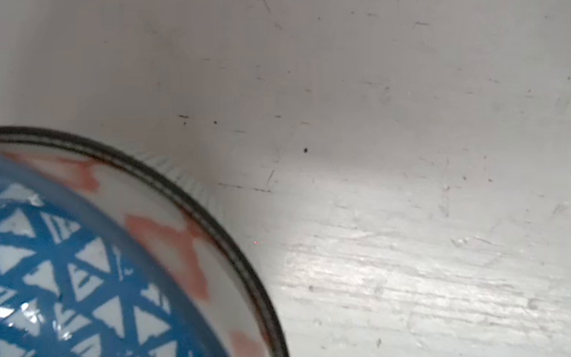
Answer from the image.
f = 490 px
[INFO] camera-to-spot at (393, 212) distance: 0.156 m
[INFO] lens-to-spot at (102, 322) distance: 0.141 m
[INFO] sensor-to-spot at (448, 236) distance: 0.158 m
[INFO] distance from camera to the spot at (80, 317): 0.141 m
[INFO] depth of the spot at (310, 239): 0.161 m
